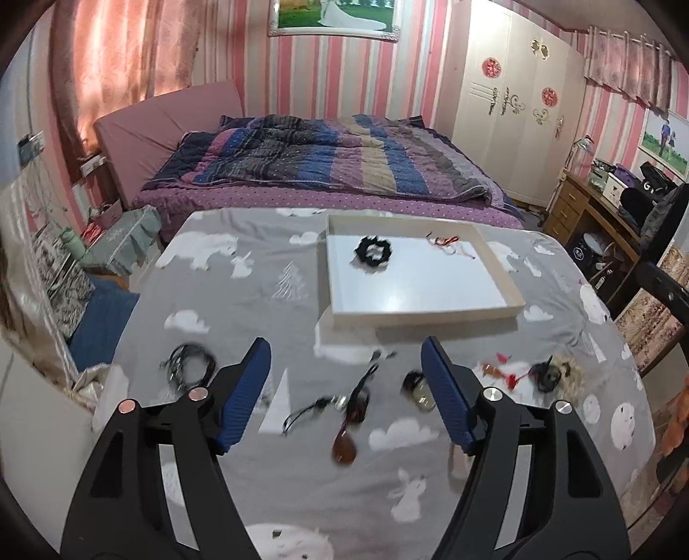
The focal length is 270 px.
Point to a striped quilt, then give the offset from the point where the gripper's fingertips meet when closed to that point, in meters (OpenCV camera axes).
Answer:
(327, 160), offset (-0.093, -0.679, 1.270)

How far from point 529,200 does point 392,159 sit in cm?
212.0

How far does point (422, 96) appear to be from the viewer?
7.756ft

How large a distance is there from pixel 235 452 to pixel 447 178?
1.486 m

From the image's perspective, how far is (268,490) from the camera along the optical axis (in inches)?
7.80

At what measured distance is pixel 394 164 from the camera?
1425mm

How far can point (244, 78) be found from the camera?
85.95 inches

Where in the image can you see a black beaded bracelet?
(373, 250)

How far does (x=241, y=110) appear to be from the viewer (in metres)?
2.399

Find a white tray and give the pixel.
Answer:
(508, 302)

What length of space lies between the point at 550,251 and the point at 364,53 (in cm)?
269.8

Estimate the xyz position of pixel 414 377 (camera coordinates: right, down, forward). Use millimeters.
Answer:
(85, 124, 298)

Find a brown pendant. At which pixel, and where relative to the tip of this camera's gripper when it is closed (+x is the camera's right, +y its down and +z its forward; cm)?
[345, 448], offset (0.1, 15.2, 11.2)

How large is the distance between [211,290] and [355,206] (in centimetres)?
89.1

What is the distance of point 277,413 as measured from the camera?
0.265 meters

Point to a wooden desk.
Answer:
(599, 207)

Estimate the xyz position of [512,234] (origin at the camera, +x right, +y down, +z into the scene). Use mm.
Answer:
(446, -108, 603)

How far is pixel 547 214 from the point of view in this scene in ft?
7.738

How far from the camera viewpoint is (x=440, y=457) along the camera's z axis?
0.778 ft

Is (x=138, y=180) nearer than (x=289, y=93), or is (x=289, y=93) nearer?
(x=138, y=180)

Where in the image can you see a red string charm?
(444, 241)

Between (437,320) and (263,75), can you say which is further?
(263,75)

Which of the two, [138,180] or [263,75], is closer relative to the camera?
[138,180]
